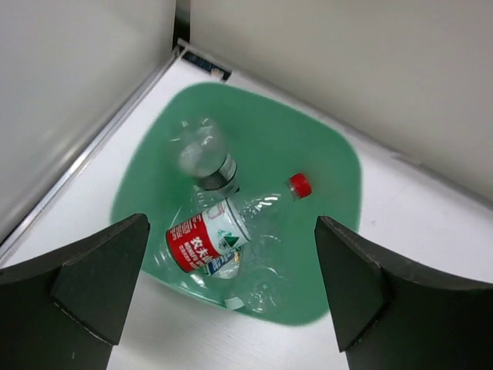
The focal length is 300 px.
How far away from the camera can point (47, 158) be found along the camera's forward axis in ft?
1.528

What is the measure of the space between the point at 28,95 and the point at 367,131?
60.5 centimetres

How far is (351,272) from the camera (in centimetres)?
10.2

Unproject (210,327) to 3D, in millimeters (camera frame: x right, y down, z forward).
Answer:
(-45, 211, 456)

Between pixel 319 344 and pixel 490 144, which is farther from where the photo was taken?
pixel 490 144

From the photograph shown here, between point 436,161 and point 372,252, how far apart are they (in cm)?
65.9

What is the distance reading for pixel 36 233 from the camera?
0.458 m

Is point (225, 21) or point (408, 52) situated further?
point (225, 21)

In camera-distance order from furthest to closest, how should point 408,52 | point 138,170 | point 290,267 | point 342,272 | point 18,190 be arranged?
point 408,52 > point 18,190 > point 290,267 > point 138,170 > point 342,272

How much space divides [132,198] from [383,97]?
19.76 inches

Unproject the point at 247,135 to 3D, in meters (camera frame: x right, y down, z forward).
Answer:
(0.008, -0.063, 0.363)

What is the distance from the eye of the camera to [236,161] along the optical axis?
40.8 cm

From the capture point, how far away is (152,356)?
0.427 m

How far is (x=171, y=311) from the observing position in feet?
1.486

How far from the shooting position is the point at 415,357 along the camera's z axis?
0.223 ft

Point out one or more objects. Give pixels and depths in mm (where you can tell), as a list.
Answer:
- red-labelled bottle [205,241]: 368 mm
- clear bottle [199,150]
- bin [317,146]: 337 mm

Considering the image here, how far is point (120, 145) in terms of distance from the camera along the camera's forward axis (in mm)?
538

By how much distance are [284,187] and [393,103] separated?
317mm
